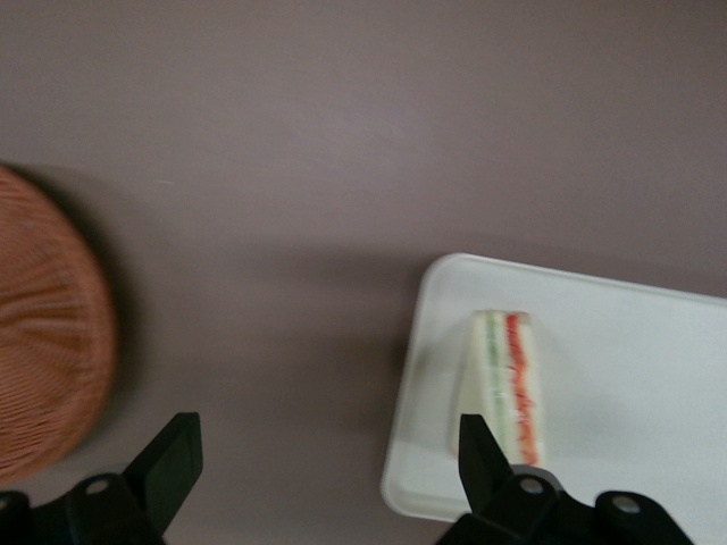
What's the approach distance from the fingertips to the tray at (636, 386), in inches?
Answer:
9.3
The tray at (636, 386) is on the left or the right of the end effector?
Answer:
right
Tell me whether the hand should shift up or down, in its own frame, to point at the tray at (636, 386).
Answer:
down
